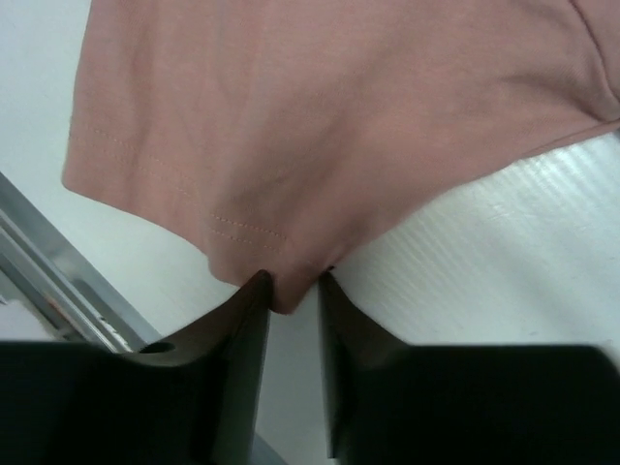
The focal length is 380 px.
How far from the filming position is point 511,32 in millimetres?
115

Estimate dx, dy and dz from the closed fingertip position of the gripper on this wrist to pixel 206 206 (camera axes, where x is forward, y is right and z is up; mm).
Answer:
(3, -35, 29)

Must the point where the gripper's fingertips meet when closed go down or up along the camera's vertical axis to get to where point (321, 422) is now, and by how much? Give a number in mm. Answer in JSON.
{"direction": "down", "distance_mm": 63}

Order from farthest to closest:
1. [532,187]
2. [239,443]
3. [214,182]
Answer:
1. [214,182]
2. [532,187]
3. [239,443]

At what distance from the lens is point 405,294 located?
14.3 cm

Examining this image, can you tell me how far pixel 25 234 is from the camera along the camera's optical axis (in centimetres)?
18.4

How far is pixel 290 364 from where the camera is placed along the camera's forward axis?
0.160 meters

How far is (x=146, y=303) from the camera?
17.2 cm

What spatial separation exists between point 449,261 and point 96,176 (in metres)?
0.148

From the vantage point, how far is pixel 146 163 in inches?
6.13

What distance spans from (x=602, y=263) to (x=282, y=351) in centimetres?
12.1

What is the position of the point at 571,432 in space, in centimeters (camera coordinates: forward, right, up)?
(2.9, 2.0, -1.5)

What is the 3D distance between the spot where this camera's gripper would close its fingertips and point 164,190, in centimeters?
6.6

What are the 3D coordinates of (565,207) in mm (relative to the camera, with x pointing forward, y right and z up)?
(125, 85, 10)

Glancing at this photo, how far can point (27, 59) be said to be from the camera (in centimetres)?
16.1

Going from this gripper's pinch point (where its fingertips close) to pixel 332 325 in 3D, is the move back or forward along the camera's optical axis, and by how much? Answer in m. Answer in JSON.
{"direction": "back", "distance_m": 0.057}

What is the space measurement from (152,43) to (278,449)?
17.9 cm

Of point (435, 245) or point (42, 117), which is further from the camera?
point (42, 117)

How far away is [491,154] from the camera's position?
4.87 inches

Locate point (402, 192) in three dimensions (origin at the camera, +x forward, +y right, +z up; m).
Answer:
(0.134, 0.032, 0.016)

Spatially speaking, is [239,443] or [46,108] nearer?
[239,443]

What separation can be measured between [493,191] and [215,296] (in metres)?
0.116

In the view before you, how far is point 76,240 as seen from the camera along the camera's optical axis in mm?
174

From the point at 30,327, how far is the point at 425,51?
217 mm

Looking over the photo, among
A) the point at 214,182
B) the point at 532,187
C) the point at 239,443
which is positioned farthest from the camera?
the point at 214,182

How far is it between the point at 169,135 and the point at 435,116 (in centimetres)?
10.1
